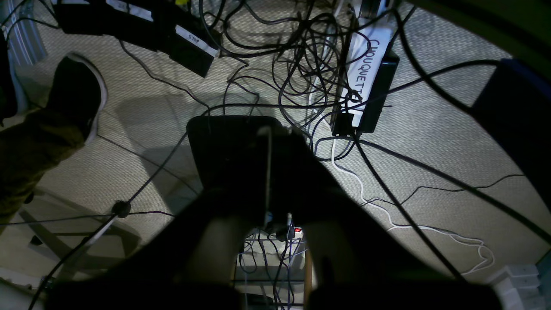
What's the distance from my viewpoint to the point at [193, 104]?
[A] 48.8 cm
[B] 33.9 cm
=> A
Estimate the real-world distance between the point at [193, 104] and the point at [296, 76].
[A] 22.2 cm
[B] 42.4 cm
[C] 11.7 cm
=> A
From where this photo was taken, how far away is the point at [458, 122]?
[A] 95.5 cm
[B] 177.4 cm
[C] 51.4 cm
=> C
